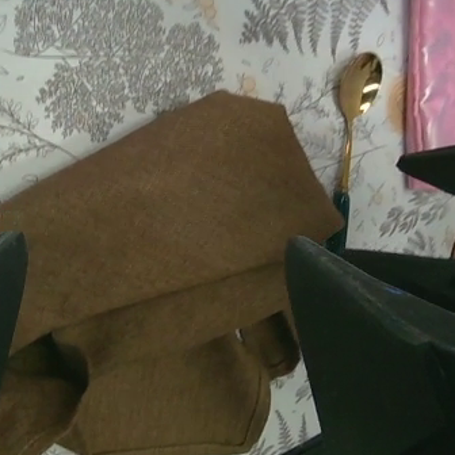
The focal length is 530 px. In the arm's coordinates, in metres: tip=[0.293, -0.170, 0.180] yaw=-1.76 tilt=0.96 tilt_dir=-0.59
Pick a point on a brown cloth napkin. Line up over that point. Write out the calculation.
Brown cloth napkin: at (152, 339)
Spot straight below the gripper: (35, 214)
Error right in the picture ~ 0.071 m
Error up in the picture ~ -0.075 m
Picture right, in the arm's axes = (cos(yaw), sin(yaw)) = (cos(-1.76), sin(-1.76)) = (-0.188, -0.982)
Picture up, in the arm's axes = (-sin(yaw), cos(yaw)) = (0.982, -0.188)
Move = error right * picture right + error up * picture up = 0.071 * (-0.188, -0.982) + (-0.075) * (0.982, -0.188) = (-0.087, -0.056) m
New position = tip + move = (0.293, -0.170) + (-0.087, -0.056) = (0.206, -0.226) m
Distance to move = sqrt((-0.087)**2 + (-0.056)**2) = 0.103 m
Already lined up (within 0.02 m)? 0.103 >= 0.02, so no
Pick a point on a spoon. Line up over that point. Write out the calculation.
Spoon: at (363, 75)
Spot straight below the gripper: (35, 214)
Error right in the picture ~ 0.230 m
Error up in the picture ~ 0.088 m
Picture right, in the arm's axes = (cos(yaw), sin(yaw)) = (cos(-1.76), sin(-1.76)) = (-0.188, -0.982)
Picture up, in the arm's axes = (-sin(yaw), cos(yaw)) = (0.982, -0.188)
Move = error right * picture right + error up * picture up = 0.230 * (-0.188, -0.982) + 0.088 * (0.982, -0.188) = (0.043, -0.242) m
New position = tip + move = (0.293, -0.170) + (0.043, -0.242) = (0.336, -0.412) m
Distance to move = sqrt(0.043**2 + (-0.242)**2) = 0.246 m
Already lined up (within 0.02 m)? 0.246 >= 0.02, so no
